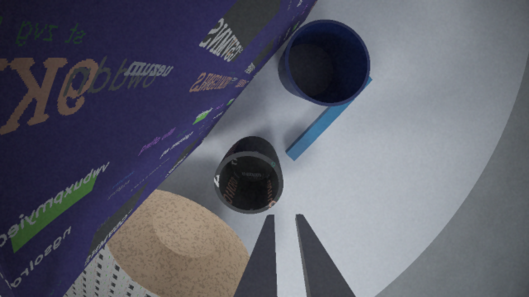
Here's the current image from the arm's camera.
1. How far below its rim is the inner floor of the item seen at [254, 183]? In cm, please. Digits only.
6.1
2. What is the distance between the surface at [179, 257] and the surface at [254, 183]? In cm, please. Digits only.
18.2
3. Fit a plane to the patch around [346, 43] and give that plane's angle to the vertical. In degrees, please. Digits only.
0
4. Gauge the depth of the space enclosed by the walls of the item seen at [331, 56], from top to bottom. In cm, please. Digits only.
8.6
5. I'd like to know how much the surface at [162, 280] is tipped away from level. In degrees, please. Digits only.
53
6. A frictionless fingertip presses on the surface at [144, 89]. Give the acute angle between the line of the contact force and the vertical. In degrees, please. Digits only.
90
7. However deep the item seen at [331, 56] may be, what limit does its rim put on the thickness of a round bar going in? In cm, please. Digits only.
5.8
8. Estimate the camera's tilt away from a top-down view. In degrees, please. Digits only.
16
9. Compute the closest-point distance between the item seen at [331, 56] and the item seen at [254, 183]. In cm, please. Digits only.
5.7
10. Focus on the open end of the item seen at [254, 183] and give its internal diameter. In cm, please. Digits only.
5.4
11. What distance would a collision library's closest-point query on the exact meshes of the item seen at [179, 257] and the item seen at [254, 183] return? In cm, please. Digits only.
1.8
